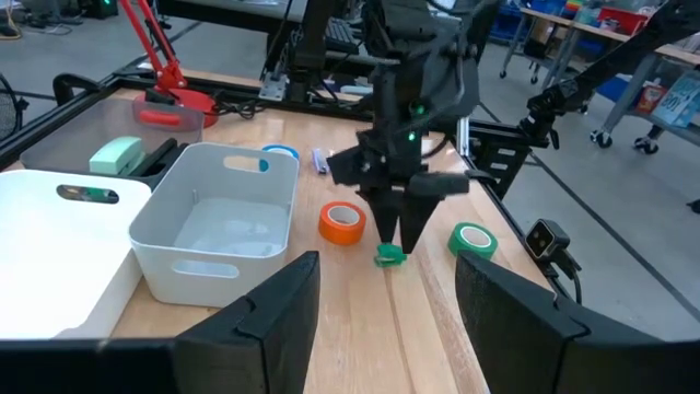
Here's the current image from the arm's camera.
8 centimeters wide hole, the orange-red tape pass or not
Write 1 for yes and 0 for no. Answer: 1
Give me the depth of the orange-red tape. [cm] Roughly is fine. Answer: 48 centimeters
